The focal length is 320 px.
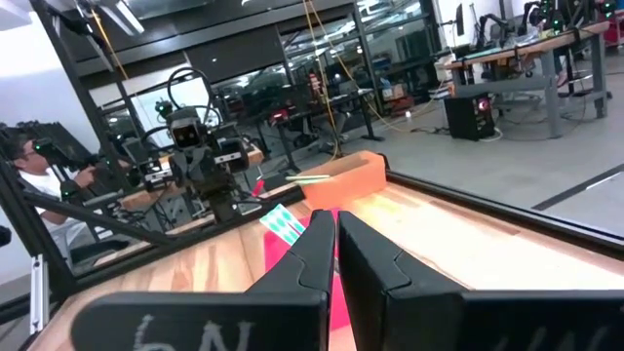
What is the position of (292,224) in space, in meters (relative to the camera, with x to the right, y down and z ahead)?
(-0.026, 0.077, 0.479)

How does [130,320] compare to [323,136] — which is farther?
[323,136]

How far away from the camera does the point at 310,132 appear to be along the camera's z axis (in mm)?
4588

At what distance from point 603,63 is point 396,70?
2.730 metres

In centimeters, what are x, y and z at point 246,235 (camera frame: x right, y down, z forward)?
(-13.7, 13.3, 68.0)

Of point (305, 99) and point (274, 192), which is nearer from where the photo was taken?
point (274, 192)

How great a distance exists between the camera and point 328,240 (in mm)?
81

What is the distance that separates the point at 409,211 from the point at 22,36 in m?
4.237

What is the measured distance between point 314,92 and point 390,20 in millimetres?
1980

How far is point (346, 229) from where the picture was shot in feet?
0.300

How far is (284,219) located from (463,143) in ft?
10.941

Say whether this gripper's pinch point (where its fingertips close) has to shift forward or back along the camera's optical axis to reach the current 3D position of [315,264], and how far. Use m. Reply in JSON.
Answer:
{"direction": "back", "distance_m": 0.041}

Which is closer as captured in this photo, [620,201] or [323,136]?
[620,201]

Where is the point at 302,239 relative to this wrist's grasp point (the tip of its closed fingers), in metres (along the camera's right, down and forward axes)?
(-0.013, -0.001, -0.027)

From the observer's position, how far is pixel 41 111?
126.51 inches

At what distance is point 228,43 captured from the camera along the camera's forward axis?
14.071ft

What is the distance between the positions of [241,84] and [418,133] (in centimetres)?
251.0

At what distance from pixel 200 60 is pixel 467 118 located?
3386mm

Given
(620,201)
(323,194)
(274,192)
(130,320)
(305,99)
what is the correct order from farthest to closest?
1. (305,99)
2. (620,201)
3. (274,192)
4. (323,194)
5. (130,320)

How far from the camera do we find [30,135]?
84.75 inches

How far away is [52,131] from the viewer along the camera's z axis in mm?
2391

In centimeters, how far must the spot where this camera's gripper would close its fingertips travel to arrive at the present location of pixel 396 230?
42.4

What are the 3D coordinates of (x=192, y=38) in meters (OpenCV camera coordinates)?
(-1.557, -1.782, 4.175)

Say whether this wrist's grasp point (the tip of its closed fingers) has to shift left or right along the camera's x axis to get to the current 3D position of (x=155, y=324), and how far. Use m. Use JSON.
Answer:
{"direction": "left", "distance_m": 0.028}

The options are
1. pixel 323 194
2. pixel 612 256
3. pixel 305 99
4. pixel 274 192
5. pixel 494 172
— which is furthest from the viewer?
pixel 305 99

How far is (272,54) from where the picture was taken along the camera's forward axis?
4447mm

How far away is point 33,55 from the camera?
3.169 metres
